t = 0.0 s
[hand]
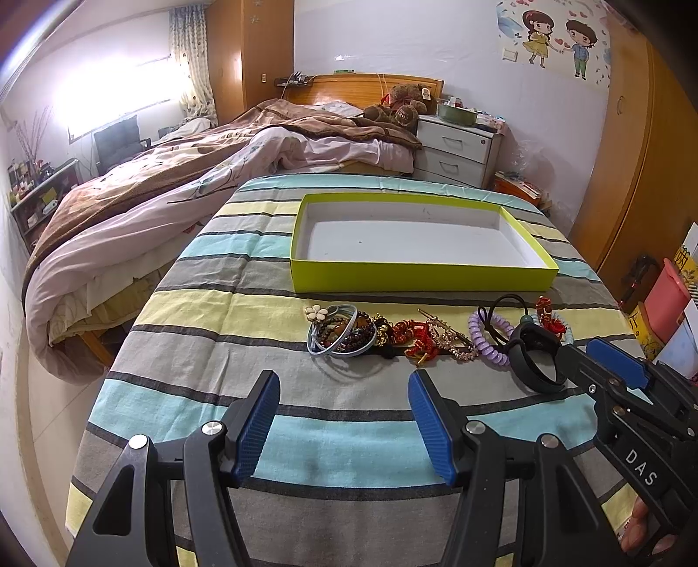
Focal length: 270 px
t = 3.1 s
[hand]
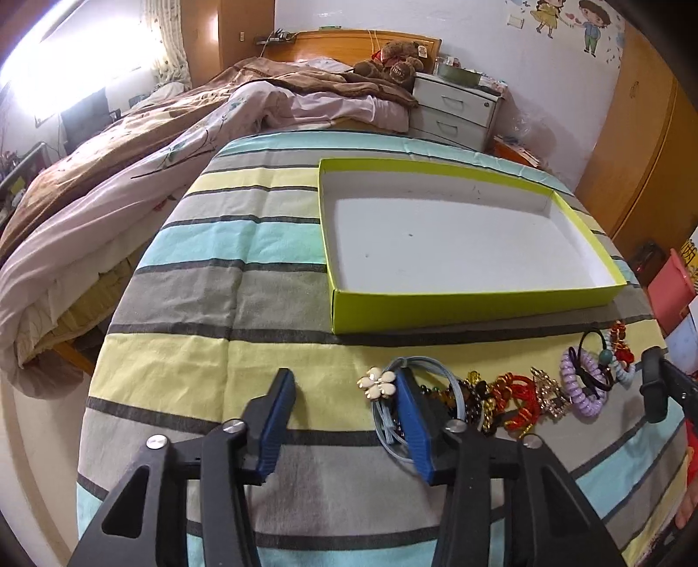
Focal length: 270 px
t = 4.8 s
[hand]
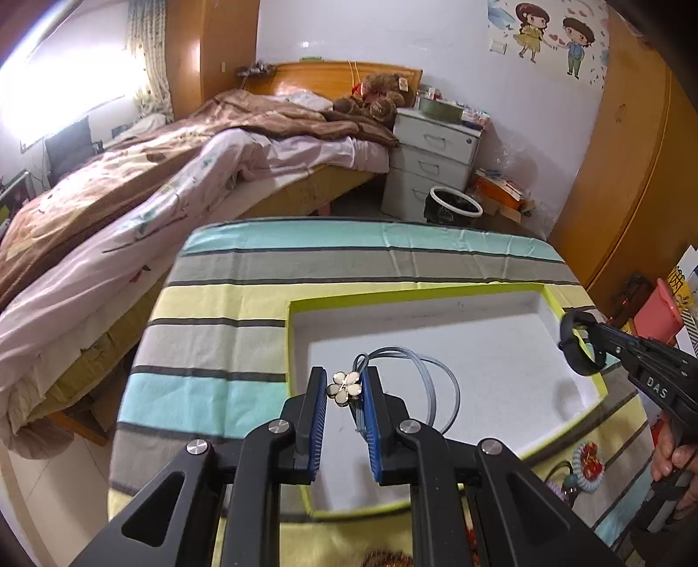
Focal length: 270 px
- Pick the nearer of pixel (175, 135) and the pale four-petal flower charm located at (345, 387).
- the pale four-petal flower charm located at (345, 387)
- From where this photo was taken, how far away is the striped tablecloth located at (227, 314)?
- 22.2 centimetres
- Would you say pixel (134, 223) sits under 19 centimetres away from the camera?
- no
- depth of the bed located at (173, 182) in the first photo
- 62.5 centimetres
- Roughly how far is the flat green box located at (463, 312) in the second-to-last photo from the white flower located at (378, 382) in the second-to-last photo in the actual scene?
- 6.1 centimetres
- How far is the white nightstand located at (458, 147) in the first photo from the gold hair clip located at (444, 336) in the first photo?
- 127.2 centimetres
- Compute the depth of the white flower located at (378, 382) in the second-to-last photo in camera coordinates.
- 11.7 centimetres
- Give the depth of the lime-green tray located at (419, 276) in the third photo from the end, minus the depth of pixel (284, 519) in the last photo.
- 9.9 centimetres
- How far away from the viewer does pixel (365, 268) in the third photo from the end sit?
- 21.2 centimetres
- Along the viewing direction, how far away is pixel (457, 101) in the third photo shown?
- 110.5 centimetres
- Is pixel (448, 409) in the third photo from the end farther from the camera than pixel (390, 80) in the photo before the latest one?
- no
